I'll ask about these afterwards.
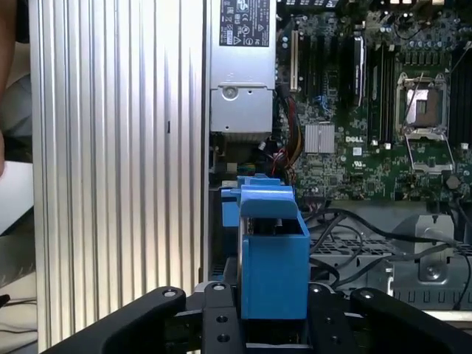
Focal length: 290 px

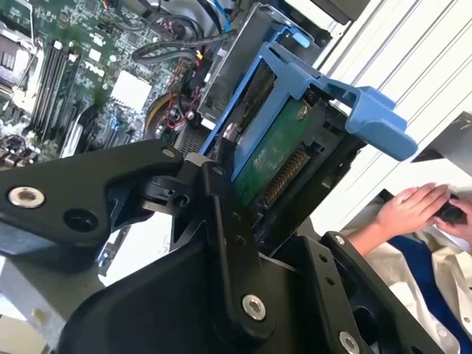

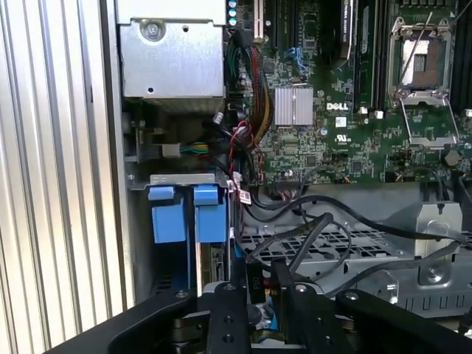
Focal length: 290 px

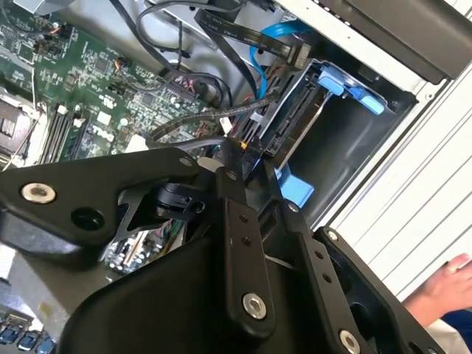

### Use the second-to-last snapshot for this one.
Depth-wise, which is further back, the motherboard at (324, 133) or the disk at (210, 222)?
the motherboard

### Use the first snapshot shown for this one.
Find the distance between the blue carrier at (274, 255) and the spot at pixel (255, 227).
~0.4 inches

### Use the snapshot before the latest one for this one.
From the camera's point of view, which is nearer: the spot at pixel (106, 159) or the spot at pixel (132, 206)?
the spot at pixel (132, 206)

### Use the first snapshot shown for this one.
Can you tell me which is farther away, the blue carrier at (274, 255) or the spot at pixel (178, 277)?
the spot at pixel (178, 277)

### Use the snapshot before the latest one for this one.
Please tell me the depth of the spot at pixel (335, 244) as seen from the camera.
~12.8 inches

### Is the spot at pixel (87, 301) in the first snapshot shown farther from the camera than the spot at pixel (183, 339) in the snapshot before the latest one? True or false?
true

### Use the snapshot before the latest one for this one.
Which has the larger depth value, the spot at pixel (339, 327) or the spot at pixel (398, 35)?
the spot at pixel (398, 35)

